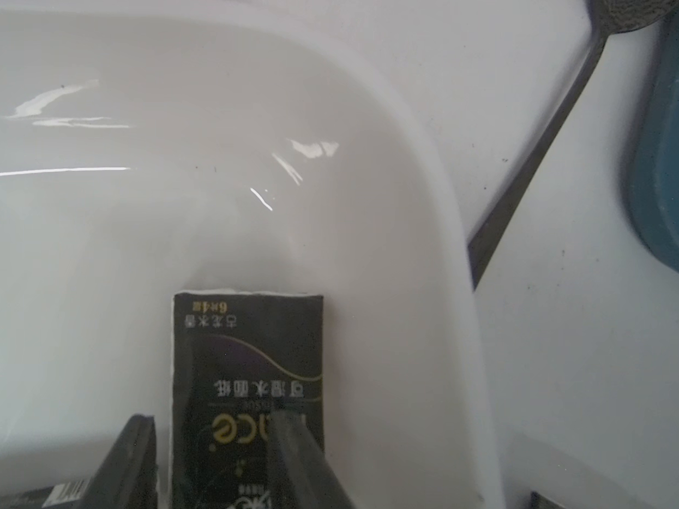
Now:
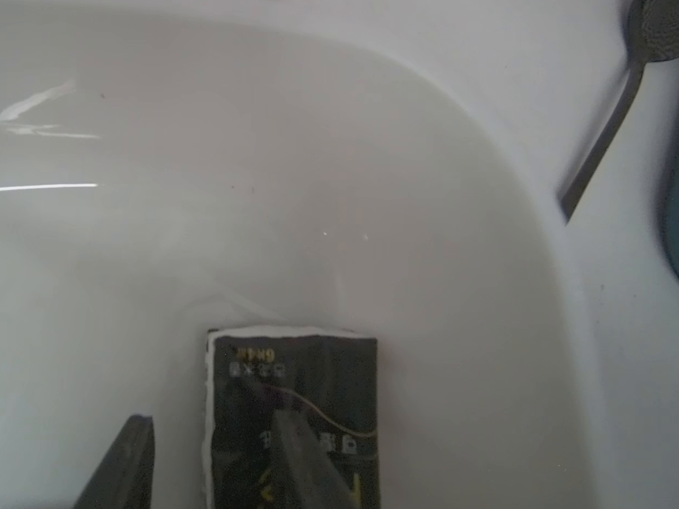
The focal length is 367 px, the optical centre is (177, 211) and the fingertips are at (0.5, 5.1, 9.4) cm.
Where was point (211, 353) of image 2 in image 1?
[172, 309]
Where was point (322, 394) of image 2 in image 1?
[272, 344]
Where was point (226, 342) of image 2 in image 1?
[184, 298]
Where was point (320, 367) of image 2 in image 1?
[270, 321]
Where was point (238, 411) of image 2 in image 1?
[193, 357]
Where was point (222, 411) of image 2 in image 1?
[180, 358]
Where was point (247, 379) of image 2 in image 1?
[202, 330]
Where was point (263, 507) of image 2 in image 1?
[215, 446]
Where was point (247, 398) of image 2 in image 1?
[202, 346]
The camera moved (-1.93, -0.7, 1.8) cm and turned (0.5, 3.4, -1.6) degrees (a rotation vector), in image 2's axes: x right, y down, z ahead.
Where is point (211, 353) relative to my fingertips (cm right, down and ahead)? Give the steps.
Match in image 1: (172, 309)
Lens distortion: small
With the camera's turn undone = (172, 309) rotated by (-0.5, -3.4, 1.6) degrees = (147, 312)
Disparity in x = 147 - 211 = -64 px
Pixels from centre = 147 - 177 = -30 px
Depth = (focal length · move right - pixels from centre · move ahead) / disparity = (367 · (-1.93) - (-30) · 1.8) / (-64) = (-708.31 - (-54)) / (-64) = -654.31 / (-64) = 10.2 cm
Right of the camera ≈ 0.9 cm
Down from the camera ≈ 3.7 cm
Offset = (right, down, depth) - fingertips = (0.9, 3.7, 10.2) - (0.5, 5.1, 9.4) = (0.4, -1.4, 0.8) cm
Would closing now pinch that exact spot? maybe
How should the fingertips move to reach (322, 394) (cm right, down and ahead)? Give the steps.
Match in image 1: (272, 344)
Lens distortion: small
With the camera's turn undone = (272, 344) rotated by (-0.5, -3.4, 1.6) degrees = (246, 348)
Disparity in x = 246 - 322 = -76 px
Pixels from centre = 246 - 177 = 69 px
Depth = (focal length · move right - pixels from centre · move ahead) / disparity = (367 · (-1.93) - 69 · 1.8) / (-76) = (-708.31 - 124.2) / (-76) = -832.51 / (-76) = 11.0 cm
Right of the camera ≈ 4.3 cm
Down from the camera ≈ 5.0 cm
Offset = (right, down, depth) - fingertips = (4.3, 5.0, 11.0) - (0.5, 5.1, 9.4) = (3.8, -0.1, 1.6) cm
Would closing now pinch that exact spot? maybe
